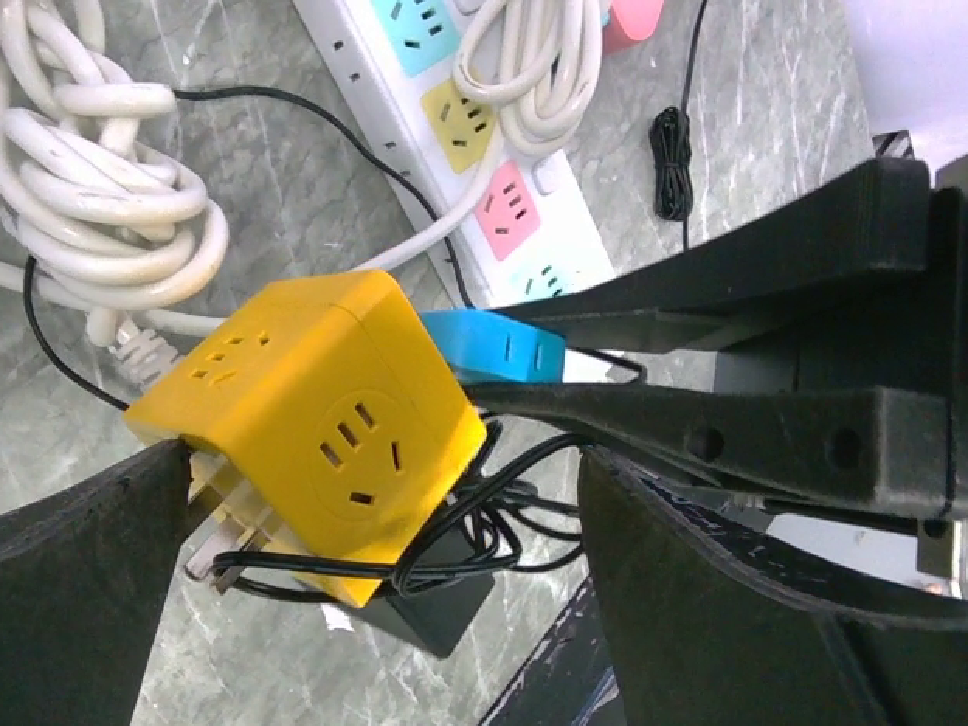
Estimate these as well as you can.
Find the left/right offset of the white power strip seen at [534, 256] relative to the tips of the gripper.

Right 61 millimeters

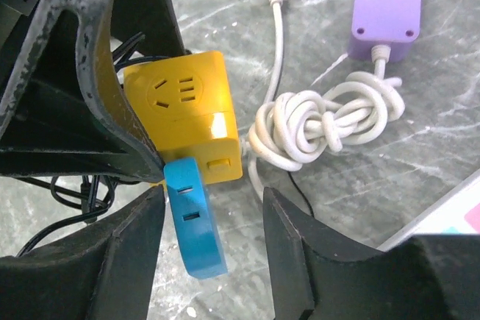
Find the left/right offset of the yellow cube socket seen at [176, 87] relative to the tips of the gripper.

Left 22 millimeters

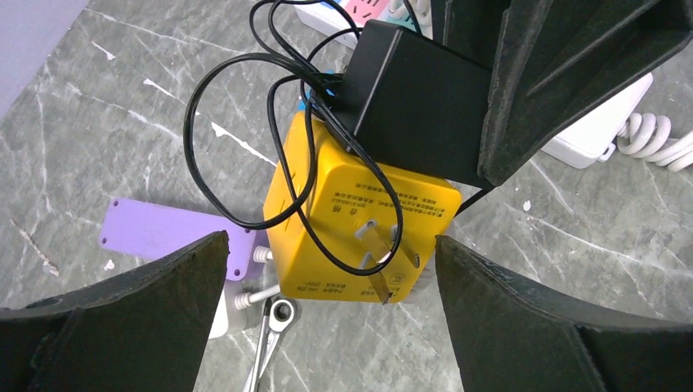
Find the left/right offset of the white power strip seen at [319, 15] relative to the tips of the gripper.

Left 21 millimeters

